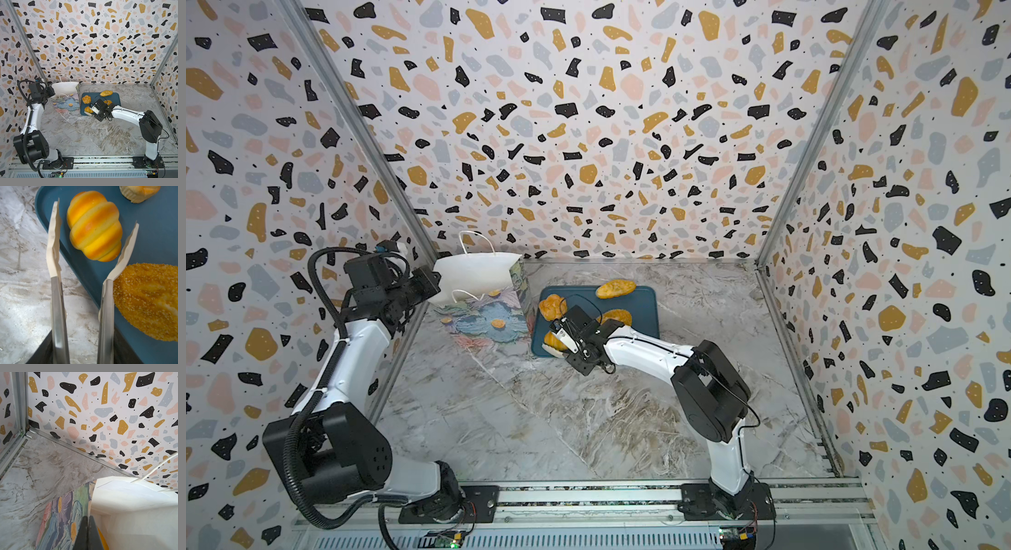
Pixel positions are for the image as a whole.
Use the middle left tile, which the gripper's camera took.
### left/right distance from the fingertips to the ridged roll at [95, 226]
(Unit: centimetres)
Around 1.3 cm to the right.

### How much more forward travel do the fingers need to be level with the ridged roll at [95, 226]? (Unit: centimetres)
The ridged roll at [95, 226]: 5.6 cm.

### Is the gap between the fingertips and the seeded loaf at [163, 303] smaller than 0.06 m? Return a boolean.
false

